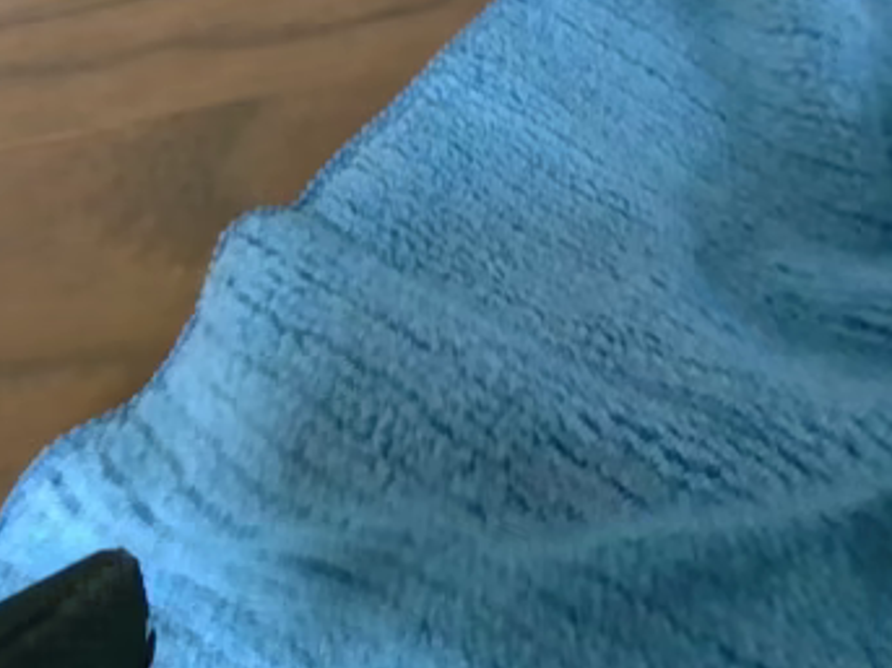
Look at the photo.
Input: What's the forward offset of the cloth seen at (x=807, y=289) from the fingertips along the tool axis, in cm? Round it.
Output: 6 cm
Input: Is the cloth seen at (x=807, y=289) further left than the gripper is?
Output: no
